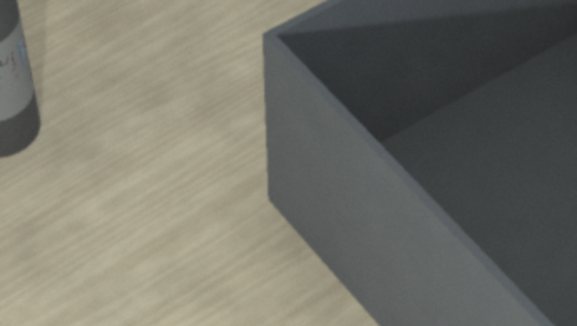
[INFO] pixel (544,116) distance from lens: 1.248 metres
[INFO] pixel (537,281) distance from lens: 1.157 metres
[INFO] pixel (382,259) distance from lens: 1.081 metres
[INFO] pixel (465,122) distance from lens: 1.245 metres
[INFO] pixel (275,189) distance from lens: 1.186 metres
